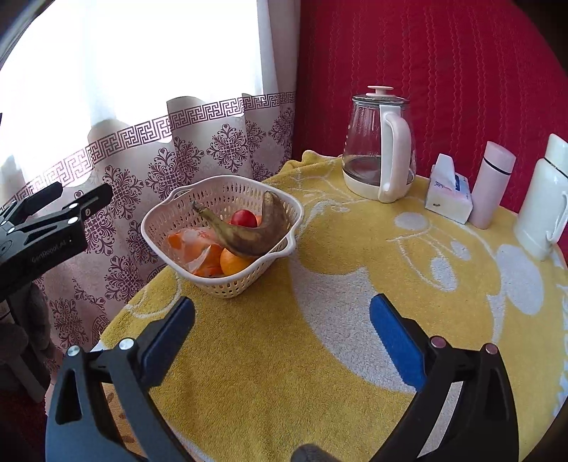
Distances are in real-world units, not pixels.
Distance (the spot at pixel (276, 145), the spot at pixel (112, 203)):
22.7 inches.
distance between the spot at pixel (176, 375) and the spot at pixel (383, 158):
15.7 inches.
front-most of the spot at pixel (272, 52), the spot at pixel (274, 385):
The spot at pixel (274, 385).
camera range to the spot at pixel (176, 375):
6.1 inches.
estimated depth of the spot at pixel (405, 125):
9.5 inches.
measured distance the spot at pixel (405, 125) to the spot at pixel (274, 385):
13.5 inches.
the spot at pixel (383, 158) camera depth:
12.4 inches.
